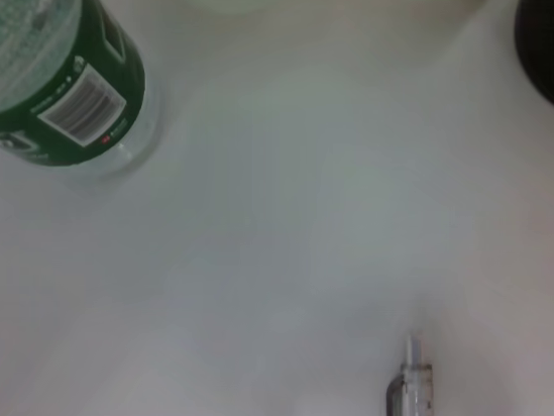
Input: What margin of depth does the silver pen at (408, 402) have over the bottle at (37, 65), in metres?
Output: 0.050m
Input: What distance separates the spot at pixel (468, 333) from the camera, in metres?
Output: 0.215m
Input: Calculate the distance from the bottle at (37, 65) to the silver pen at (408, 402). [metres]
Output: 0.156m
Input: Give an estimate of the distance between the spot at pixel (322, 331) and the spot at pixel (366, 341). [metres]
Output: 0.016m
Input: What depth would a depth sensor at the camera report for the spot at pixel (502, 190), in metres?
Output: 0.224m
